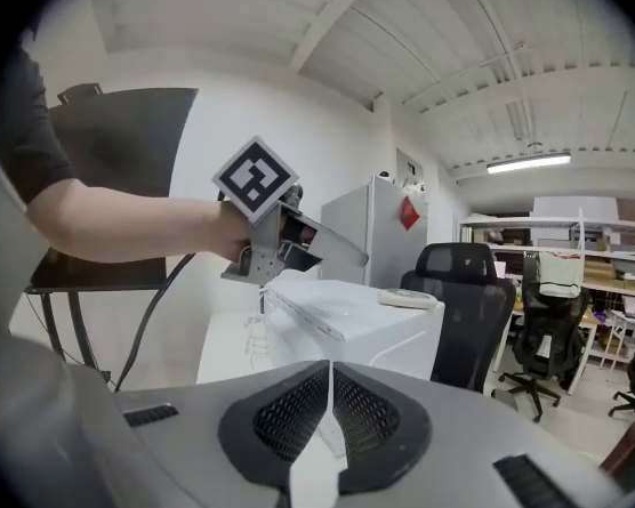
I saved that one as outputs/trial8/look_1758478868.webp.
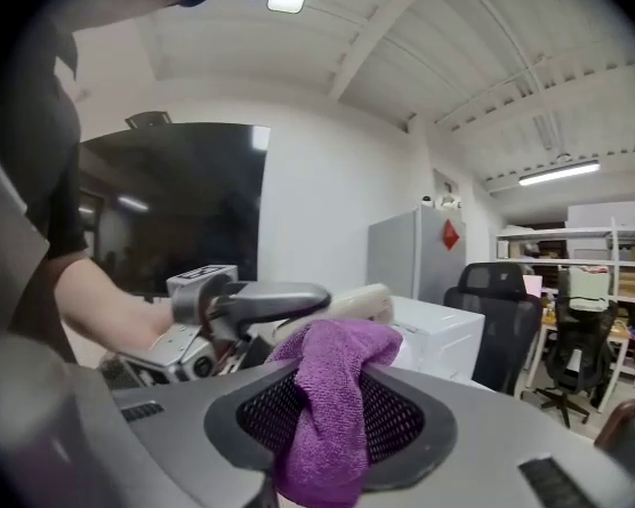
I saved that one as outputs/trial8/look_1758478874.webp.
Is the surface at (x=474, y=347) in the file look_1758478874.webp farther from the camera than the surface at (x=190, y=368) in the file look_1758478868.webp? No
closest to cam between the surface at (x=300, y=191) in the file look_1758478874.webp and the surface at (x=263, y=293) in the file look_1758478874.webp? The surface at (x=263, y=293) in the file look_1758478874.webp
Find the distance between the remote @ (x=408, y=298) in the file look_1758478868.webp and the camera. 1.0 feet
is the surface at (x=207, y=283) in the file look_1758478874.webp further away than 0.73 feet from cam No
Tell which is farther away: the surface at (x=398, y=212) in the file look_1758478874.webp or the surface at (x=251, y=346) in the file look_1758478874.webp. The surface at (x=398, y=212) in the file look_1758478874.webp
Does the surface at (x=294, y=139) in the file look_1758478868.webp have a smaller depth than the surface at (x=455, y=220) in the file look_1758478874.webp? No
